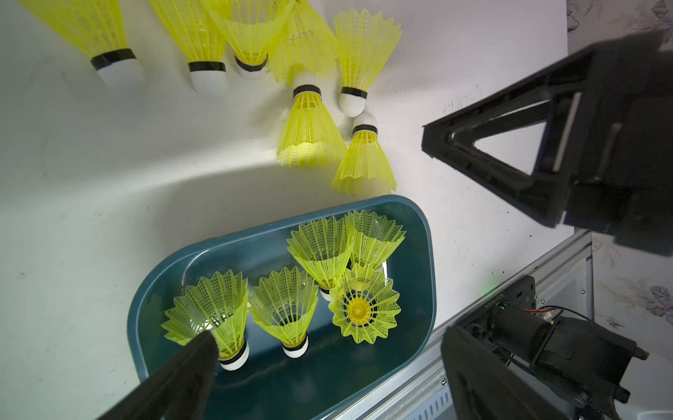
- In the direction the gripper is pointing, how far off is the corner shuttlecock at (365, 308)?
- 100 millimeters.
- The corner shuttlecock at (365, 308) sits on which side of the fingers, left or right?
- Right.
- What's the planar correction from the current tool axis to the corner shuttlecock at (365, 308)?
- Right: 32 millimeters, down: 97 millimeters.
